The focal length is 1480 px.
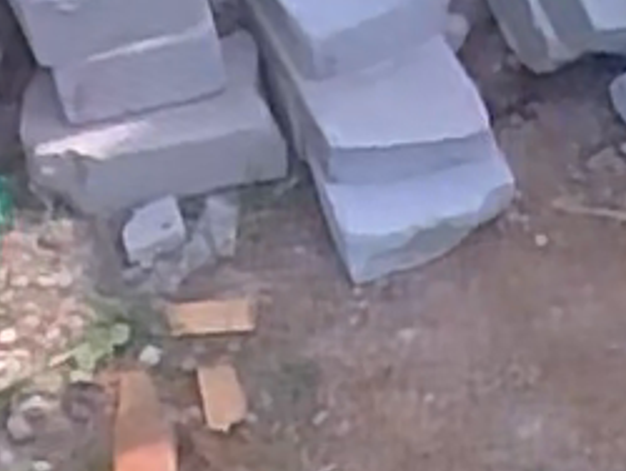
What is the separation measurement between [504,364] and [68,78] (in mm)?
642

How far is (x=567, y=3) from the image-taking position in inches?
73.83

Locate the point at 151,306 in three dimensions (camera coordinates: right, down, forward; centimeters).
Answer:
(-19.8, 8.8, 185.8)

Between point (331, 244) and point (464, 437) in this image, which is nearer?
point (464, 437)

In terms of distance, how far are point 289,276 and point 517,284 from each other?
28.4 centimetres

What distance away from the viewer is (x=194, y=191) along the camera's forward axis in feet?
6.261

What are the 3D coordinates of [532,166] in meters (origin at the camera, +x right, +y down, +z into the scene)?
(0.291, -0.091, 1.945)

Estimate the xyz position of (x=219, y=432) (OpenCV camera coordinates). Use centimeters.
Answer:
(-10.4, 22.0, 168.3)

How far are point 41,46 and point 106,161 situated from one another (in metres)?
0.176

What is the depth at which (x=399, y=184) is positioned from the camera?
71.28 inches

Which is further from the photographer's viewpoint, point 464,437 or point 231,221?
point 231,221

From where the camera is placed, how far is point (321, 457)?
5.434 feet

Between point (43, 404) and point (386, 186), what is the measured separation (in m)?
0.476

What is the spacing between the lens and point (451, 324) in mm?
1792

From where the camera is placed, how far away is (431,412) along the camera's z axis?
5.570ft

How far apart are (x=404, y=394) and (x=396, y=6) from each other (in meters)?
0.489

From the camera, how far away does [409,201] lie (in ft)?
5.932

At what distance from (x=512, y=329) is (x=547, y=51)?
0.388 m

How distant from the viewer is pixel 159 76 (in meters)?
1.871

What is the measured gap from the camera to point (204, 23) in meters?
1.895
